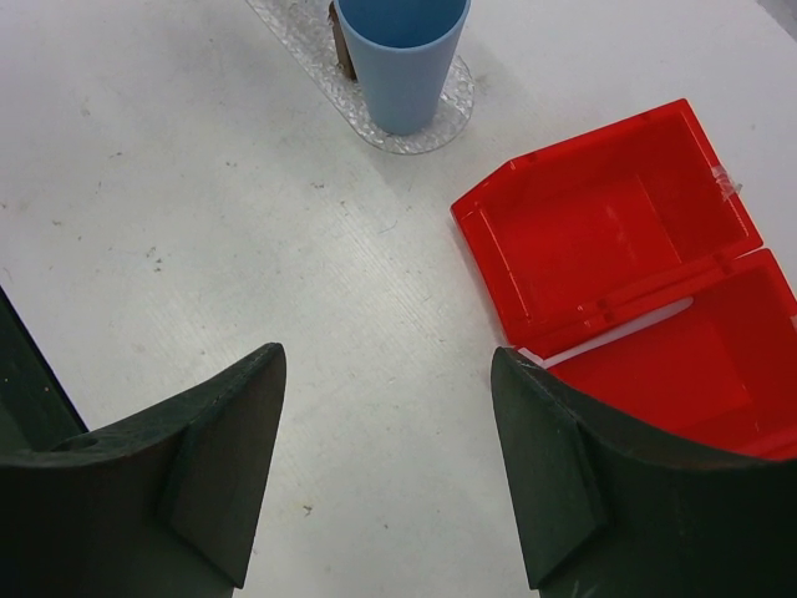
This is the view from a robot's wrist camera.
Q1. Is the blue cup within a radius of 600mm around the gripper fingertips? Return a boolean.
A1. true

